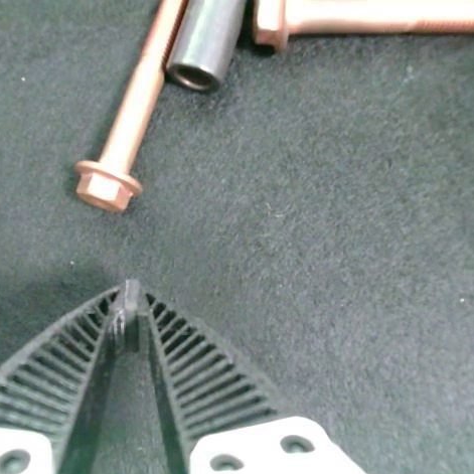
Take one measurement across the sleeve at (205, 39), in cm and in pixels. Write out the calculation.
Physical span ≈ 1.8 cm
Edge pixels: (178, 30), (234, 50)
Span in pixels = √((234 − 178)² + (50 − 30)²) = 59 px
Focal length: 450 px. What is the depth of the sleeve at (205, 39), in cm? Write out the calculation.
Depth = focal length × physical span ÷ span in pixels = 450 × 1.8 ÷ 59 = 13.7 cm
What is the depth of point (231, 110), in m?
0.143
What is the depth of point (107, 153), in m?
0.133
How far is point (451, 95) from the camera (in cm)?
13.5
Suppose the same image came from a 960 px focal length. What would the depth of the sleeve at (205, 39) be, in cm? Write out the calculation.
Depth = focal length × physical span ÷ span in pixels = 960 × 1.8 ÷ 59 = 29.3 cm
